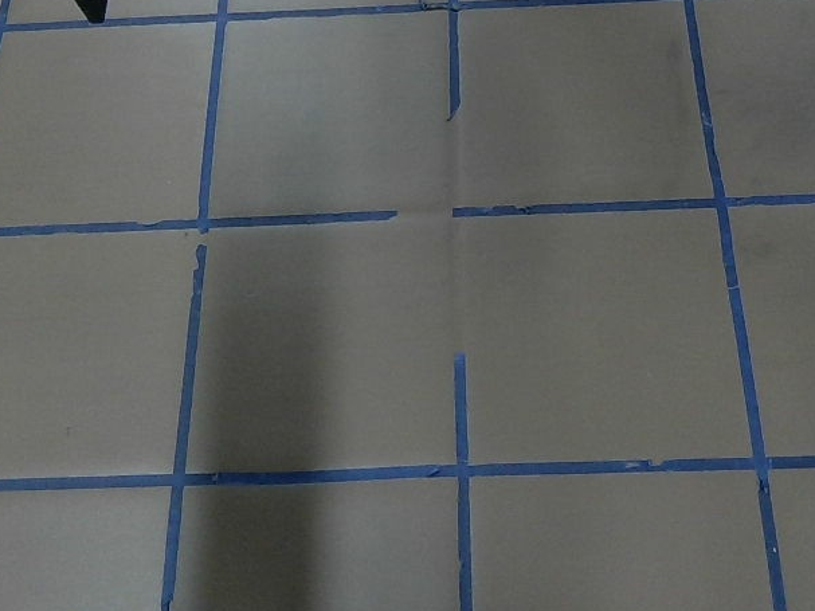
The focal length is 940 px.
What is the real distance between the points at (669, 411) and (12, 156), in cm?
68.0
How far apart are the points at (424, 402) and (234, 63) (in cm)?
41.0
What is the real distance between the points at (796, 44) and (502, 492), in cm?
53.2
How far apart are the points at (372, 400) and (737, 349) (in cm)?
32.0
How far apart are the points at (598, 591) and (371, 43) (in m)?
0.564
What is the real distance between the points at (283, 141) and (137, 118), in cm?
15.4
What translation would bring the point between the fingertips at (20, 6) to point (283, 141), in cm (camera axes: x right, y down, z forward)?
8.8, 4.2, 39.0
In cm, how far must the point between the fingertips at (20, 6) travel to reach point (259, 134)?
40.4
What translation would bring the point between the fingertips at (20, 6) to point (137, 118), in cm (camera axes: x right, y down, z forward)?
-6.3, 1.7, 40.9
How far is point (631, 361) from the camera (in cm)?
81.5
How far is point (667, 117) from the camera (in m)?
0.912
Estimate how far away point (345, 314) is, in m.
0.848
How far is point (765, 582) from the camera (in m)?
0.738
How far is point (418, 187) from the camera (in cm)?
89.9
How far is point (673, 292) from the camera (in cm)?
83.9
